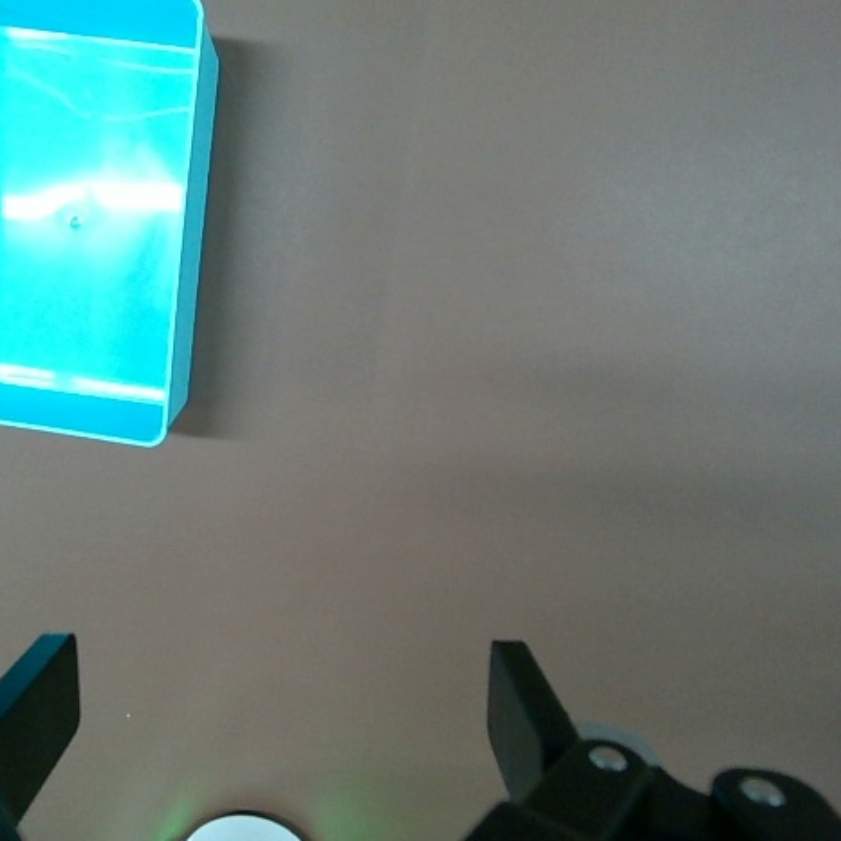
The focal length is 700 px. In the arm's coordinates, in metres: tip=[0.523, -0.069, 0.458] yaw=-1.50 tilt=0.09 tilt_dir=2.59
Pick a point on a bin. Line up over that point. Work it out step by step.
Bin: at (186, 210)
Where the gripper would land: (344, 401)
Gap right in the picture ~ -0.113 m
Gap up in the picture ~ 0.156 m
Picture right, in the arm's axes = (cos(yaw), sin(yaw)) = (cos(-1.50), sin(-1.50)) = (0.071, -0.997)
Picture up, in the arm's axes = (-sin(yaw), cos(yaw)) = (0.997, 0.071)
Move = gap right * picture right + gap up * picture up = -0.113 * (0.071, -0.997) + 0.156 * (0.997, 0.071) = (0.148, 0.124) m
Target = tip + move = (0.523, -0.069) + (0.148, 0.124) = (0.671, 0.055) m
Length of the move = sqrt(0.148**2 + 0.124**2) = 0.193 m
Lined up already (within 0.02 m)? 0.193 >= 0.02, so no
